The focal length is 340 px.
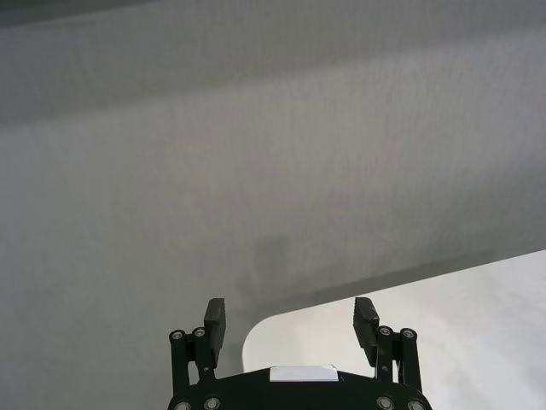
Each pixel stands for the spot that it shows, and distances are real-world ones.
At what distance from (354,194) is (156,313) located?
45.2 centimetres

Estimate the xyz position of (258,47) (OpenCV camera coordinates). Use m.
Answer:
(-0.012, -0.183, 0.378)

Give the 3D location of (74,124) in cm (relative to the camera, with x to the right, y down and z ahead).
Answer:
(-24.5, -10.6, 41.9)

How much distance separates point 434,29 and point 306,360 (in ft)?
1.356

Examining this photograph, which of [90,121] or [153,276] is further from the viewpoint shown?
[153,276]

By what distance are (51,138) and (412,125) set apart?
47.8 centimetres

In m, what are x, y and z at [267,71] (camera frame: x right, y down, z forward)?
(-0.002, -0.163, 0.396)

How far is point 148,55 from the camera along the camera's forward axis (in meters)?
0.376

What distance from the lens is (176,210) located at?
0.516 meters

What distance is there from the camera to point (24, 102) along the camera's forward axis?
1.309 feet

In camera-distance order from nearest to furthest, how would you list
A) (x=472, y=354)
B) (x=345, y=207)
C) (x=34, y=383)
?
(x=472, y=354) → (x=345, y=207) → (x=34, y=383)

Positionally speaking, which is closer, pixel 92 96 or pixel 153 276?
pixel 92 96

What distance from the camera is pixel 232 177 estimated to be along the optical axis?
485 mm

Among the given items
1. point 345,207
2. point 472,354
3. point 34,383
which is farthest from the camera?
point 34,383

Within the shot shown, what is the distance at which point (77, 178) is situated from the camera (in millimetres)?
469

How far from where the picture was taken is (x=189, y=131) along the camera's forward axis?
43.7cm

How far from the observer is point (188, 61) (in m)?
0.382

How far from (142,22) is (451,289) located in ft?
1.631

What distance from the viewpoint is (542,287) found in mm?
431

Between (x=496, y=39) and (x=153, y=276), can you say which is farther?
(x=153, y=276)

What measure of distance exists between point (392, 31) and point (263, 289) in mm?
473

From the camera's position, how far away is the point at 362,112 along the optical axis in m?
0.437

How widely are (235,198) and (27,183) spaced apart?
294mm
